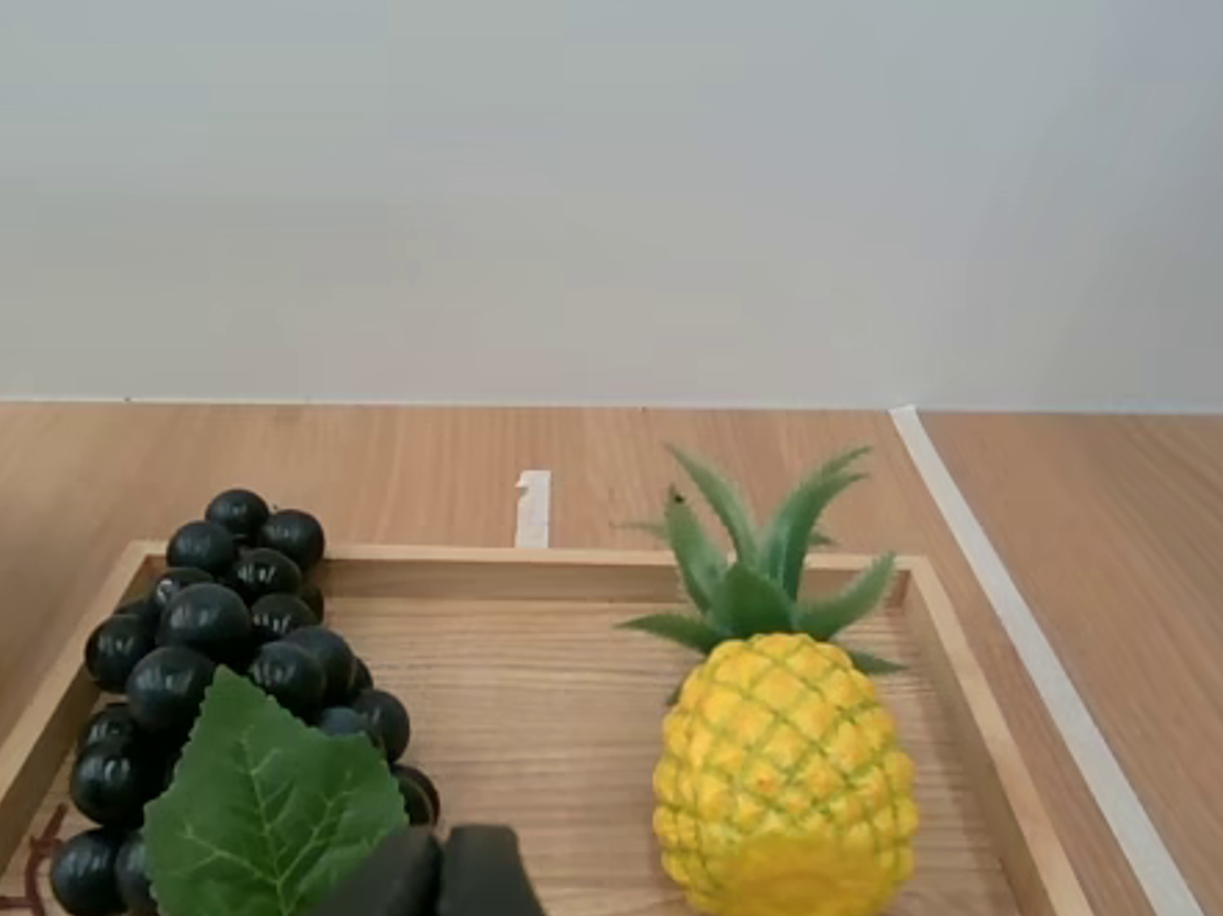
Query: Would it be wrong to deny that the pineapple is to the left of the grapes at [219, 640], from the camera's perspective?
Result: No.
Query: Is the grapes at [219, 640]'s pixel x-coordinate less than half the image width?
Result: Yes.
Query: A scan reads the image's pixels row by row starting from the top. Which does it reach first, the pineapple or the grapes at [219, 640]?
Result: The grapes.
